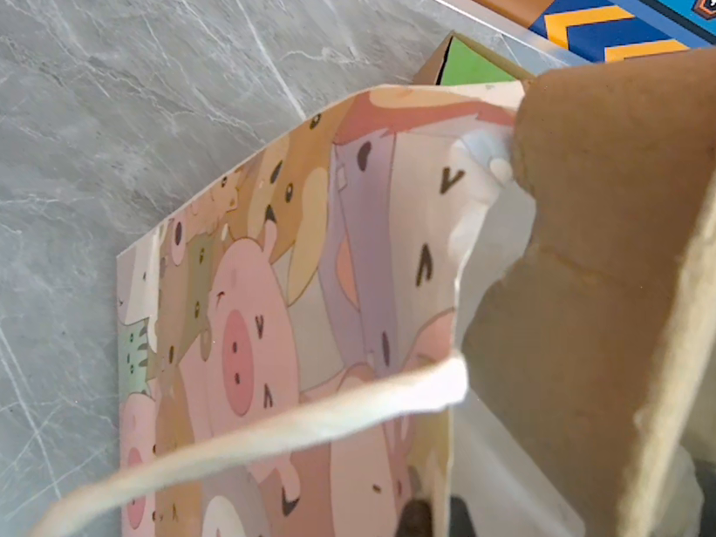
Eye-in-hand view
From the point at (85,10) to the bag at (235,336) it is 27.7 cm.
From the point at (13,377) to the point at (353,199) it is 24.8 cm.
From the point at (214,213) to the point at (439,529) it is 15.5 cm.
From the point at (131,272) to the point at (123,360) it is 4.1 cm.
